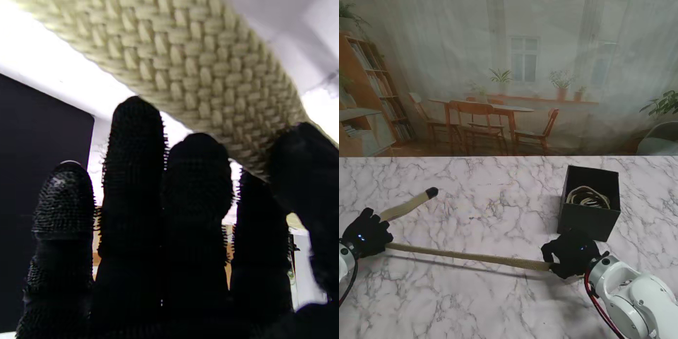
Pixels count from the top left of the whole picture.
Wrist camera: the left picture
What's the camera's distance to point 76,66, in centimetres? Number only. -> 15.8
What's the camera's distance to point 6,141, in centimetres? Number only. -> 16.3
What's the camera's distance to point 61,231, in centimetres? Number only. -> 9.8
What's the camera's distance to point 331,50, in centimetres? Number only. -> 13.5
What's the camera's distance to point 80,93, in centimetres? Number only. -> 18.3
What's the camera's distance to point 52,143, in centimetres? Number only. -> 18.0
